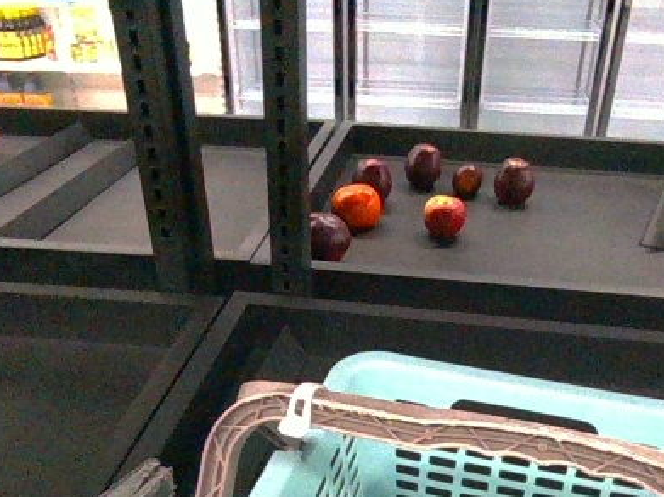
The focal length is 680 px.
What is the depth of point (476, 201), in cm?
142.5
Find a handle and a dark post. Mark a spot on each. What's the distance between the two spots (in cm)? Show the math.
Handle: pixel (289, 411), depth ~ 29.0 cm
Dark post: pixel (292, 262), depth ~ 83.2 cm
Offset across the image ~ 14.5 cm
Depth offset = 83.2 - 29.0 = 54.2 cm
Distance = sqrt(offset across the image**2 + depth offset**2) = sqrt(14.5**2 + 54.2**2) = 56.1 cm
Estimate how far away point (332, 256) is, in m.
1.074
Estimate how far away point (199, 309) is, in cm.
83.6
